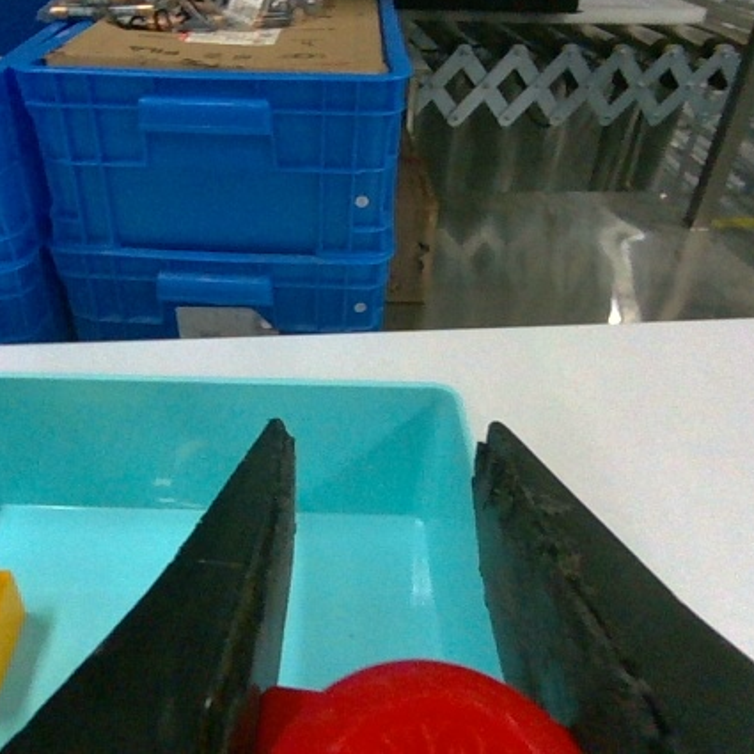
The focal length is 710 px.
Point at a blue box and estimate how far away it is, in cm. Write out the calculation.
Position in the image: (201, 160)
Endpoints: (43, 156), (400, 123)
Size in pixels = √((400 - 43)² + (156 - 123)²) = 359 px
True size ≈ 29.8 cm
Distance = focal length · true size / size in pixels = 710 · 29.8 / 359 = 58.9 cm
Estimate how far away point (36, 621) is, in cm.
37.3
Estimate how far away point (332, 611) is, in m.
0.38
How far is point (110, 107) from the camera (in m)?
0.57
